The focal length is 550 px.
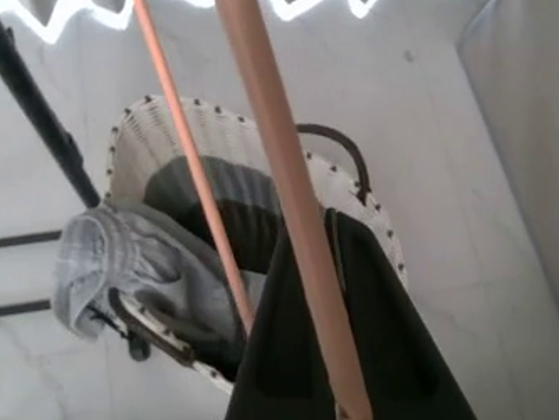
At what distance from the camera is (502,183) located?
4.265ft

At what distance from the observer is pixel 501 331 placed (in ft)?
3.855

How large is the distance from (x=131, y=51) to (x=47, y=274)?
0.563m

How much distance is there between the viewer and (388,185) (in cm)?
126.4

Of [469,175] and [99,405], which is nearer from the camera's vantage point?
[99,405]

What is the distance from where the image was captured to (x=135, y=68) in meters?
1.296

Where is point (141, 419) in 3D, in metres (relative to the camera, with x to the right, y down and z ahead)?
(-0.271, 0.412, 1.039)

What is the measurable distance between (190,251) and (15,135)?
67.7 cm

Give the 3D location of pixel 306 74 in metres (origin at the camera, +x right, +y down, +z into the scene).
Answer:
(0.066, -0.327, 1.343)

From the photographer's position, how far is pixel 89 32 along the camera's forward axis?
131.6 cm

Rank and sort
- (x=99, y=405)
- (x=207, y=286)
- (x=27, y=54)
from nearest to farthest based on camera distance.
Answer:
(x=207, y=286)
(x=99, y=405)
(x=27, y=54)

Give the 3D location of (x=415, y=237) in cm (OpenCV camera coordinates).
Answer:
(30.7, 6.4, 122.6)

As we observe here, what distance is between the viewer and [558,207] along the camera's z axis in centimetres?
117.1

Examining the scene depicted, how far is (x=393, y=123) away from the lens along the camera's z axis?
52.09 inches

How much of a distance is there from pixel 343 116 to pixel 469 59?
0.370 m

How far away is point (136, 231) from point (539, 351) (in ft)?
3.135

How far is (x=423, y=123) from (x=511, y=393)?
2.136ft

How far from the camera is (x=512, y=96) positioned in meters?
1.268

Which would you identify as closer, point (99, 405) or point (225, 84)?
point (99, 405)

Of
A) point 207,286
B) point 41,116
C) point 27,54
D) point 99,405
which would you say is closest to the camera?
point 41,116

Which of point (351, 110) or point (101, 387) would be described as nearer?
point (101, 387)

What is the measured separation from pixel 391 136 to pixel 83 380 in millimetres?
873

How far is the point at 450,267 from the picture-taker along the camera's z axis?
3.970ft
